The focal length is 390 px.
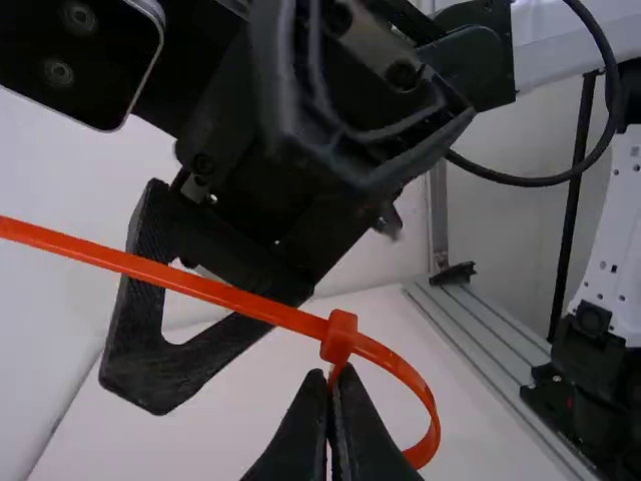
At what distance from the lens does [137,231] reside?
11.0cm

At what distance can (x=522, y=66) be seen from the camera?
0.225m

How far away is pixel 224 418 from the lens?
599mm

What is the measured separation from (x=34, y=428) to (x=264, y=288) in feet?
2.269

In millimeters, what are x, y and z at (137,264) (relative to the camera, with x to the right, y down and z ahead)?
(-42, 4, 86)

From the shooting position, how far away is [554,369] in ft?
1.728

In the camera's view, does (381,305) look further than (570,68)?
Yes

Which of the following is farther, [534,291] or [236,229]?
[534,291]

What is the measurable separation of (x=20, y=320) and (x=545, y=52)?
2.509ft

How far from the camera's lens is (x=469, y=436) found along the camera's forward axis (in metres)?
0.511

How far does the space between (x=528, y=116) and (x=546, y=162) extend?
0.124 meters

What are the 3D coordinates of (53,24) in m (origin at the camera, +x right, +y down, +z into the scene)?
(-0.076, -0.060, 0.106)

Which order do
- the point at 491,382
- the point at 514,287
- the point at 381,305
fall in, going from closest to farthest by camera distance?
the point at 491,382
the point at 381,305
the point at 514,287

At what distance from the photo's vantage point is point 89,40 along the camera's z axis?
110 mm

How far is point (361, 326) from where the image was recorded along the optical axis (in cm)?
80.1

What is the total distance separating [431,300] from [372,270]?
179 mm

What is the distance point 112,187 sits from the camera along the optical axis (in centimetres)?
76.2

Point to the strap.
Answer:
[200,286]
